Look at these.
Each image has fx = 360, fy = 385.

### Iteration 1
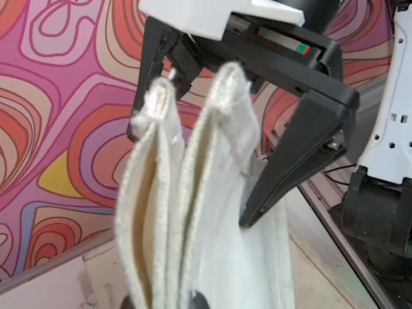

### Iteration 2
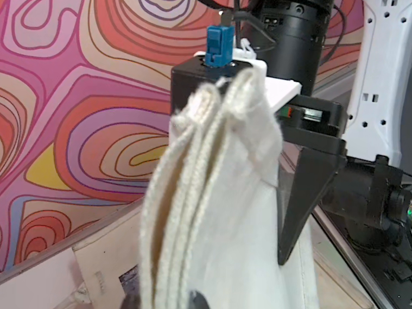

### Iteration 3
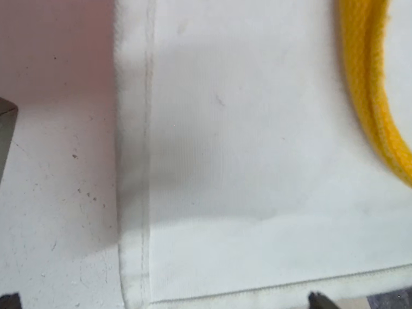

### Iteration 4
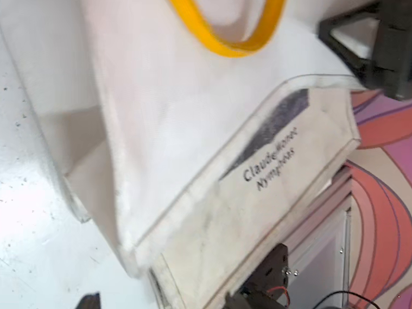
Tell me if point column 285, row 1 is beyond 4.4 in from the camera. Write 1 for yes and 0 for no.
1
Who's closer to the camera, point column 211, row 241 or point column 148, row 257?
Point column 148, row 257.
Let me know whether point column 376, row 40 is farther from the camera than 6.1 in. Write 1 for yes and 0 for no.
1
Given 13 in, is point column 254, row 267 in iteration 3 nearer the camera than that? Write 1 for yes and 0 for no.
1
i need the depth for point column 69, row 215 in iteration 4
10.5 in.
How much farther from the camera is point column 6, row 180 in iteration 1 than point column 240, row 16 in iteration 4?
15.1 in.
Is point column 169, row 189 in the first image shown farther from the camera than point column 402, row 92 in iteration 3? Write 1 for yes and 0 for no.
0
